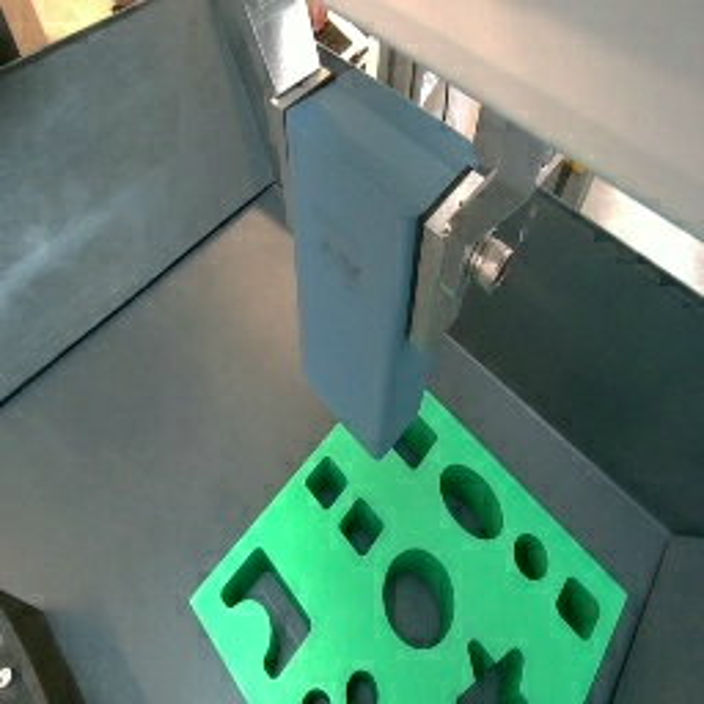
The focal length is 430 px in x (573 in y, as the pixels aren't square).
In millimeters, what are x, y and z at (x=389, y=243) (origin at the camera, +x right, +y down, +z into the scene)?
(12, -22, 115)

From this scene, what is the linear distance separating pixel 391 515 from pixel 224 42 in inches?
19.28

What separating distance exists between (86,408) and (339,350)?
37.5 cm

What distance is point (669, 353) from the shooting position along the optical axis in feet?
1.070

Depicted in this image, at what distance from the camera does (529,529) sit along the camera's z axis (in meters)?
0.333

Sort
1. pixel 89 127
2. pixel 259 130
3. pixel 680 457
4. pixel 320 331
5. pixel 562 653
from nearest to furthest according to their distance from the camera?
pixel 320 331 → pixel 562 653 → pixel 680 457 → pixel 89 127 → pixel 259 130

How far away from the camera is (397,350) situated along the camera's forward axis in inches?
5.58

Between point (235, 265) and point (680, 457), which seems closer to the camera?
point (680, 457)

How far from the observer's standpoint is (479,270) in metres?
0.111

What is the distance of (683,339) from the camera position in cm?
31.6

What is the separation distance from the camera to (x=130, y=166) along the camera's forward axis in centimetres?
49.3

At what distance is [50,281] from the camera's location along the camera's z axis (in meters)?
0.451

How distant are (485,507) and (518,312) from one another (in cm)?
14.0

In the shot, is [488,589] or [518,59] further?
[488,589]

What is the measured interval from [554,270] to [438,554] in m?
0.202

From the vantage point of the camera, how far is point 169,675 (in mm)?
329

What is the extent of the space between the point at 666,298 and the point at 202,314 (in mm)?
435

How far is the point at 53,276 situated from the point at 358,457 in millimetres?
358

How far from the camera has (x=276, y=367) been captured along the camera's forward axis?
1.499ft

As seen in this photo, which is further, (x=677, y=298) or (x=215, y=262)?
(x=215, y=262)

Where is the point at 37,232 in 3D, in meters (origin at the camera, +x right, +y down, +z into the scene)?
(-0.322, -0.094, 0.445)

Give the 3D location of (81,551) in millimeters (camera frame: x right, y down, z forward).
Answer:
(-228, 130, 369)

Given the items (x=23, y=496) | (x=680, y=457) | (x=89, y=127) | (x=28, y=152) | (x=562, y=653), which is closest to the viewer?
(x=562, y=653)
